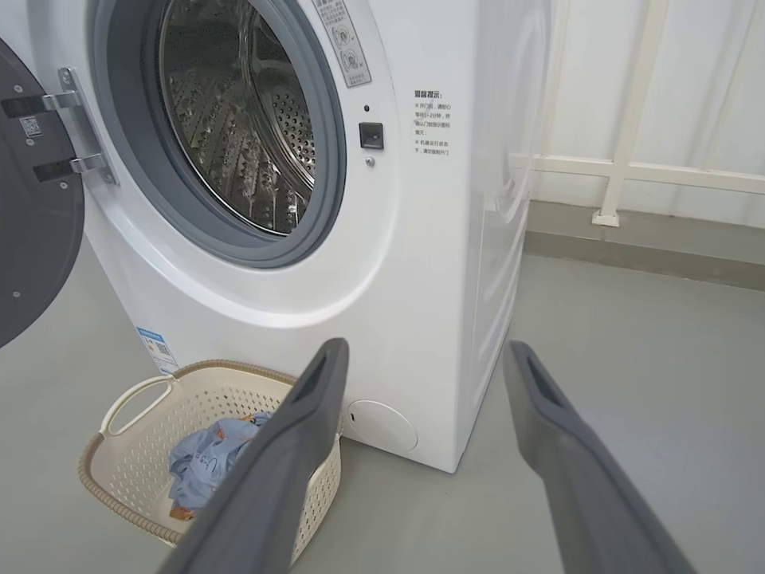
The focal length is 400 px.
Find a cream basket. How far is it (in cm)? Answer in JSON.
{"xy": [217, 389], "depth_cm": 59.6}
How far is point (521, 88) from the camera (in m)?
0.415
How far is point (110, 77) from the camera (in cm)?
42.1
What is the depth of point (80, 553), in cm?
48.1
